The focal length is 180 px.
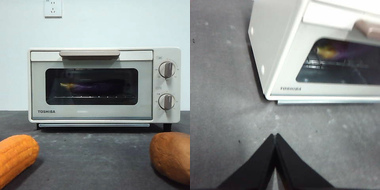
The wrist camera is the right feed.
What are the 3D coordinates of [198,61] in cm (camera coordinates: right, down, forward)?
(-17.8, -6.8, 36.4)

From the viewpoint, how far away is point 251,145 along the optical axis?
282mm

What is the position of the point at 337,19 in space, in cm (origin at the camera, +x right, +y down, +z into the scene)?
(6.5, -9.3, 22.5)

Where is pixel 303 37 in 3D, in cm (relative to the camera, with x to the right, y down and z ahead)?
(2.4, -7.4, 23.3)

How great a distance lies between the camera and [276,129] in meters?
0.319

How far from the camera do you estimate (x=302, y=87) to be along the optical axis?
32.4 centimetres

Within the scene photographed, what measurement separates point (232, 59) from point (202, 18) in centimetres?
17.7

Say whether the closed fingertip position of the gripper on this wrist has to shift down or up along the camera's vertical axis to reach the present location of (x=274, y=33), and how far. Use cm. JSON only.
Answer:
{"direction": "up", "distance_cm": 12.3}

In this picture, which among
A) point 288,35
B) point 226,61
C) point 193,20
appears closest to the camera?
point 288,35

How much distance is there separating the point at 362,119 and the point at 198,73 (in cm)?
36.1

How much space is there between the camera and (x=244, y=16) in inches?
21.91

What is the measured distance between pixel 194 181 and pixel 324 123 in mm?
246

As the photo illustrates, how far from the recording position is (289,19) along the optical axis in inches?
8.78

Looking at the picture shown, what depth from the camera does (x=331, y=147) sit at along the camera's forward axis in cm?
33.2

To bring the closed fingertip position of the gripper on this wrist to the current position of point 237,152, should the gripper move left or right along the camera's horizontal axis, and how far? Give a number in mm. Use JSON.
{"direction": "left", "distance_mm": 66}

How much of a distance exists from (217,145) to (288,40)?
18.2 cm

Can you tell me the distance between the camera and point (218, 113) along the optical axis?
0.983ft

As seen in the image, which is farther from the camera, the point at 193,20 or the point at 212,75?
the point at 193,20

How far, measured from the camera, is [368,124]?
407 mm

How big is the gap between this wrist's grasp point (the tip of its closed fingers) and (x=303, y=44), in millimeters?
157

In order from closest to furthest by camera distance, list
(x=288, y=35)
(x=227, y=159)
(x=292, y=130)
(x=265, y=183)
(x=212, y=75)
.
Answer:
(x=265, y=183) → (x=288, y=35) → (x=227, y=159) → (x=292, y=130) → (x=212, y=75)

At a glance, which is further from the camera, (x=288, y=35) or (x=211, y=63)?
(x=211, y=63)

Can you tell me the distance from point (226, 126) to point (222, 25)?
319mm

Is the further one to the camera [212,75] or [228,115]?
[212,75]

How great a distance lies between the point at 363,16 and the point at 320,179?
22.6 cm

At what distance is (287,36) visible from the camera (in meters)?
0.231

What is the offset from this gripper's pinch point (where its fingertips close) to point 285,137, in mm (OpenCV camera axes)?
(7, 45, 190)
